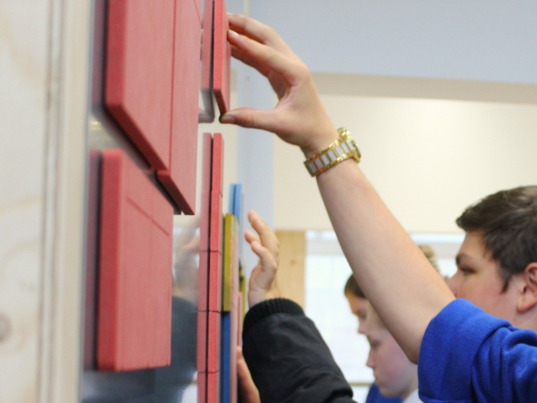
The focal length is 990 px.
depth of the yellow wooden block at (229, 259):
1.3 m.
